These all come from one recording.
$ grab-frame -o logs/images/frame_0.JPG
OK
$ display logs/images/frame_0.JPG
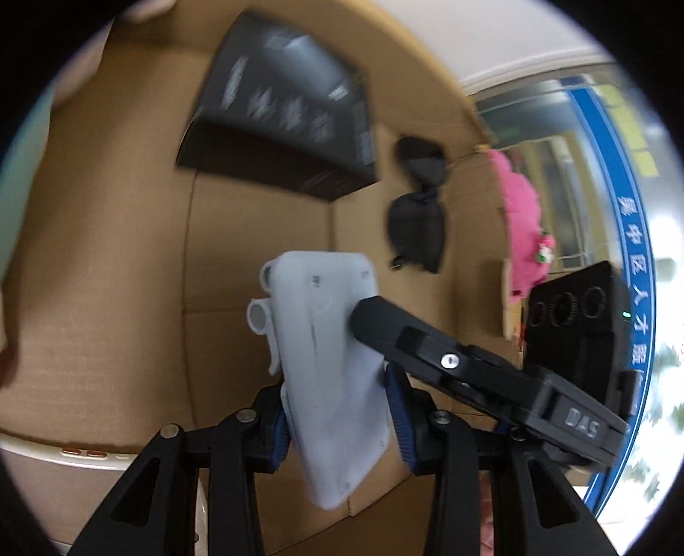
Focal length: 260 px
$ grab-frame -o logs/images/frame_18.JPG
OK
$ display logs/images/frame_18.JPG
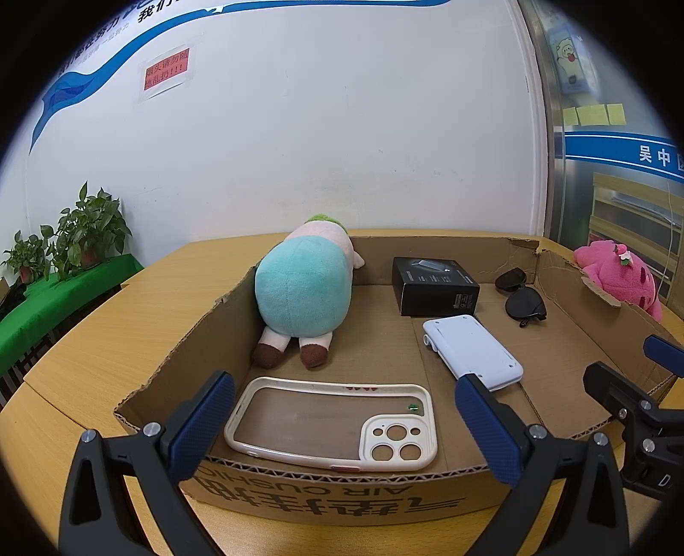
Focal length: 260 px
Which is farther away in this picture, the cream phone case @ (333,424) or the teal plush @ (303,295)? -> the teal plush
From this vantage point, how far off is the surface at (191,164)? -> 73 cm
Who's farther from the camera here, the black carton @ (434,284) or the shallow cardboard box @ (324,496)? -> the black carton
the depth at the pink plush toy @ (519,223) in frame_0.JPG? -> 34 cm
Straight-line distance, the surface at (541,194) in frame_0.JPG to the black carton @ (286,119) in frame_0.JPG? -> 76 cm
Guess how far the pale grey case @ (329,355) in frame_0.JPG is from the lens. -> 9 cm
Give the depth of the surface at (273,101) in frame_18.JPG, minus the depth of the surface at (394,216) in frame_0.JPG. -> 46 cm
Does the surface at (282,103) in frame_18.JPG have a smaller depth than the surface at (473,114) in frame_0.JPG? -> no
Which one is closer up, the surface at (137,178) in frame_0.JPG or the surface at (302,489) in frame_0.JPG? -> the surface at (137,178) in frame_0.JPG
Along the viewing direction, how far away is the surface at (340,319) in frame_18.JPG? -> 26 cm
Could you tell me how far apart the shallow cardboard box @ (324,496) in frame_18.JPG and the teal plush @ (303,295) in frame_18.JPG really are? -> 17 cm
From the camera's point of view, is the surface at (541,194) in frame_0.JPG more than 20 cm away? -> yes
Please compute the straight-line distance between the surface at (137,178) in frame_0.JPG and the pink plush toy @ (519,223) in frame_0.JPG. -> 46 cm
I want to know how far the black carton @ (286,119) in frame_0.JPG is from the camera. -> 9 cm
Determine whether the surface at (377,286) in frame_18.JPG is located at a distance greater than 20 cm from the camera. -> yes
